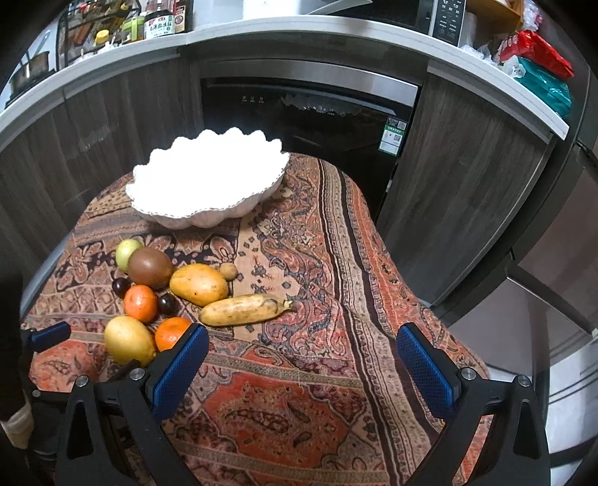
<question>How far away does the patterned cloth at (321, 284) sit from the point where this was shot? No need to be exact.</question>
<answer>11 in.</answer>
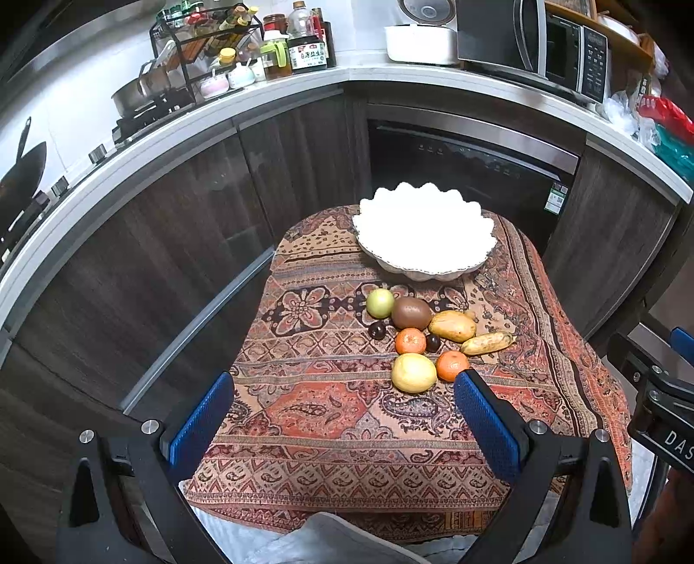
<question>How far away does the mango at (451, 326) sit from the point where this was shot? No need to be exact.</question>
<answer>15 in.</answer>
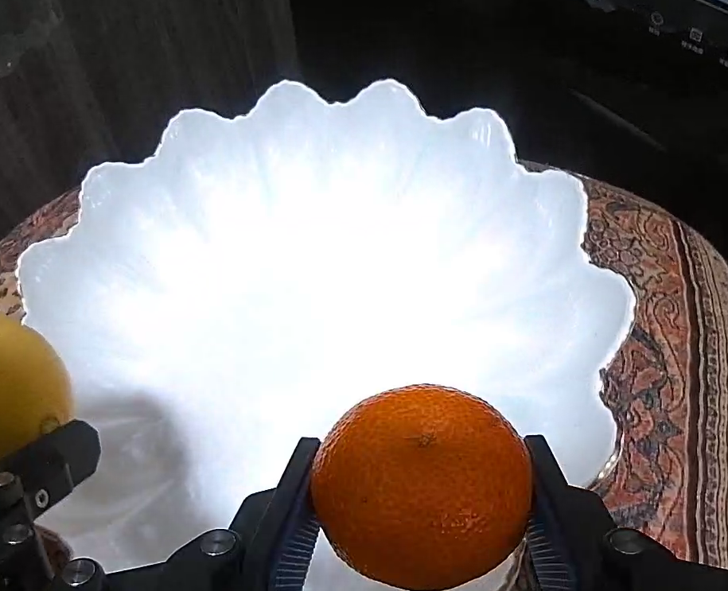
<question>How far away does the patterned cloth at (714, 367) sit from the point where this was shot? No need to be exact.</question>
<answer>8 in.</answer>
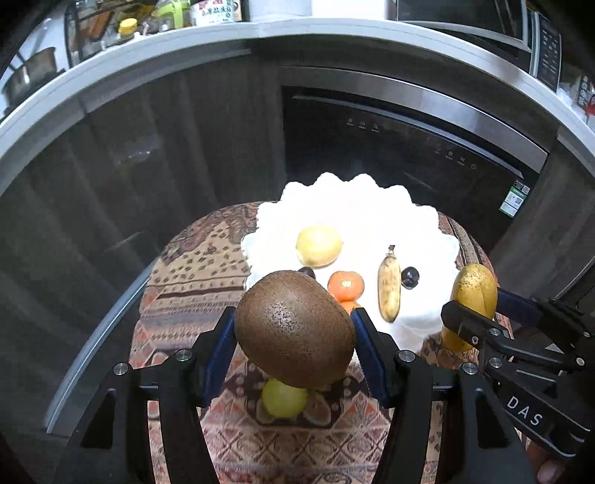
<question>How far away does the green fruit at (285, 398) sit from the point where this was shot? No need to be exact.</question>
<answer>7 in.</answer>
